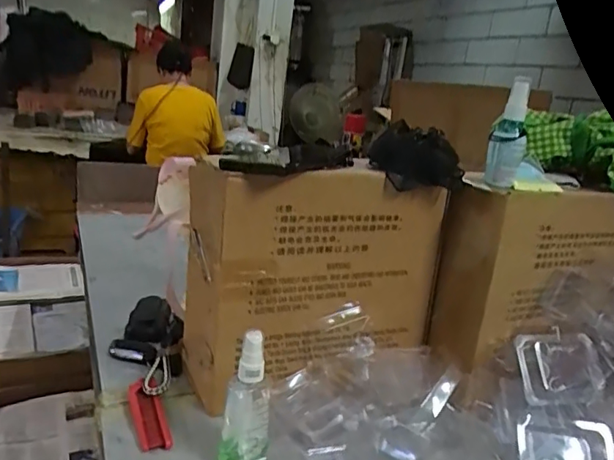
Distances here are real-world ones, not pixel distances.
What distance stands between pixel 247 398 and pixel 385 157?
309mm

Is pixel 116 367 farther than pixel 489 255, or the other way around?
pixel 116 367

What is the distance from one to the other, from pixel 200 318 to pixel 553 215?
427 millimetres

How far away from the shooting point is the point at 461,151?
1.51 metres

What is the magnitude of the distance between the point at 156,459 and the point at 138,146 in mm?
2352

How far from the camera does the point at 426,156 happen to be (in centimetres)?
59.4

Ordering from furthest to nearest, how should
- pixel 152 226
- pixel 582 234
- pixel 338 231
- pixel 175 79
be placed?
pixel 175 79, pixel 152 226, pixel 582 234, pixel 338 231

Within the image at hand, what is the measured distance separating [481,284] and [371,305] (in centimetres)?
13.2

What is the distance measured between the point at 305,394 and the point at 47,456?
2.323ft

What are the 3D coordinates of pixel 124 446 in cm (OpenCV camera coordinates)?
(-17.7, 21.0, 51.4)

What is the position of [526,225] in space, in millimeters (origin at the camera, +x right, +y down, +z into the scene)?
(250, -5, 603)

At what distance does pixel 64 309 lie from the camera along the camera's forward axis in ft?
4.61

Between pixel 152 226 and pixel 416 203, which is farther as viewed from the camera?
pixel 152 226

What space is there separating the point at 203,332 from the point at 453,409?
31.6 centimetres

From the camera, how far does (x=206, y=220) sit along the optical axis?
1.978ft

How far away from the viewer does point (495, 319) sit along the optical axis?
63.0 centimetres

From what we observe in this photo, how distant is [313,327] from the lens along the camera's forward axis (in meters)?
0.60

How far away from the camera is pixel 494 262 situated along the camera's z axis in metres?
0.60

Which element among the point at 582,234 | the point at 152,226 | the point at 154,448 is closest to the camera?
the point at 154,448

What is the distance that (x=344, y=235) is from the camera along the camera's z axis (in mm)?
590

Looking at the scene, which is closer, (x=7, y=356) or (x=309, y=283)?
(x=309, y=283)

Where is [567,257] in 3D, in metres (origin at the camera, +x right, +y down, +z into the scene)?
(0.324, 0.034, 0.658)

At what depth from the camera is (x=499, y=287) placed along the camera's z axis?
61.7 centimetres
